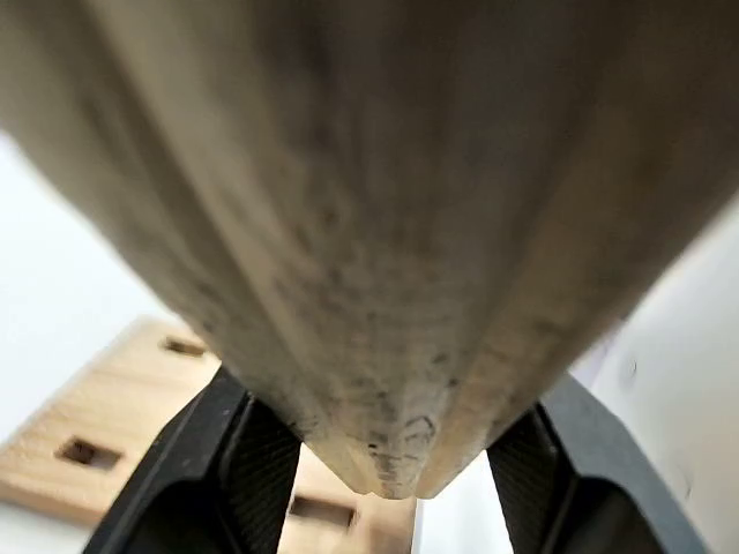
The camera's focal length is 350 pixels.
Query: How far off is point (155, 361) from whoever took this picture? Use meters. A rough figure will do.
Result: 0.26m
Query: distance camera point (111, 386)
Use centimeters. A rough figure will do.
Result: 24cm
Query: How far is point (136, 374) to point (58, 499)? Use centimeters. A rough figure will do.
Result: 8cm
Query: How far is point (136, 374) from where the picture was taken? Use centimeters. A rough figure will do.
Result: 25cm
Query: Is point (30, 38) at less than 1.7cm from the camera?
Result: no
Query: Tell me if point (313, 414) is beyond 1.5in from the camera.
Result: yes
